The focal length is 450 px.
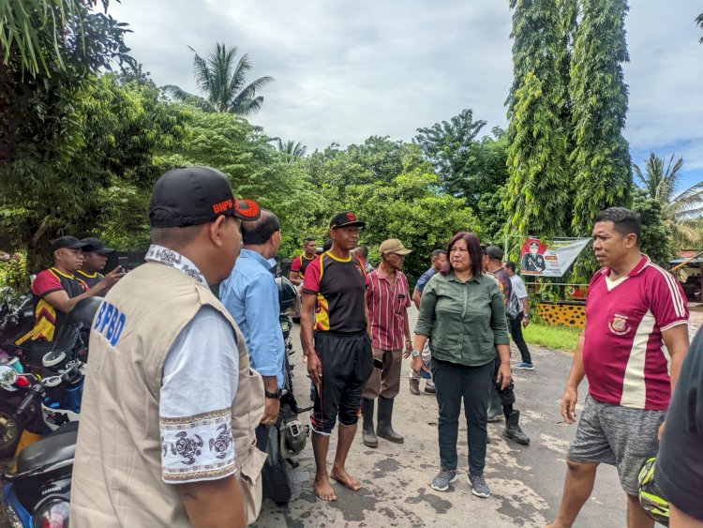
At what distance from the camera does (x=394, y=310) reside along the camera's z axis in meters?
4.68

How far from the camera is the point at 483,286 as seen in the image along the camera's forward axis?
3.54 metres

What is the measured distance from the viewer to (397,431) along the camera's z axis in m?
4.67

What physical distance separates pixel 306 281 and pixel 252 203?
1.20 metres

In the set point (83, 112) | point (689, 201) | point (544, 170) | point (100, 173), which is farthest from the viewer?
point (689, 201)

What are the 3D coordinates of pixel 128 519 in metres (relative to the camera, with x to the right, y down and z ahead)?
(-0.53, 0.61, 1.08)

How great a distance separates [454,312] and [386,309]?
1.27m

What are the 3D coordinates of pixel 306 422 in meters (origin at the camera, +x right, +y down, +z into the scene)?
(-0.49, 1.70, 4.87)

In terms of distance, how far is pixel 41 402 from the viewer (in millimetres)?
3529

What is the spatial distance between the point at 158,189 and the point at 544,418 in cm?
521

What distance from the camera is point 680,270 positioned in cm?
2950

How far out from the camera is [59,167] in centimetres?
659

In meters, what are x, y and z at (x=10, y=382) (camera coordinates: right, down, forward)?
(-2.73, 0.95, 3.64)

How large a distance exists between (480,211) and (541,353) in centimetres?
1689

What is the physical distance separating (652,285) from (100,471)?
2.67 metres

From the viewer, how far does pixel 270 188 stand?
64.3ft

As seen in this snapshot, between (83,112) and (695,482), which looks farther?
(83,112)

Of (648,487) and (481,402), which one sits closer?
(648,487)

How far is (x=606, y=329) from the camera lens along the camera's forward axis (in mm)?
2592

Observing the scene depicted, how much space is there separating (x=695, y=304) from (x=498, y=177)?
13.2m

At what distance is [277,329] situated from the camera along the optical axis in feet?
8.71

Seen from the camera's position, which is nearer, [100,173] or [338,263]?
[338,263]

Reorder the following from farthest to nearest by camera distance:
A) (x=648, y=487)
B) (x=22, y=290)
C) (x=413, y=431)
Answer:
(x=22, y=290) → (x=413, y=431) → (x=648, y=487)
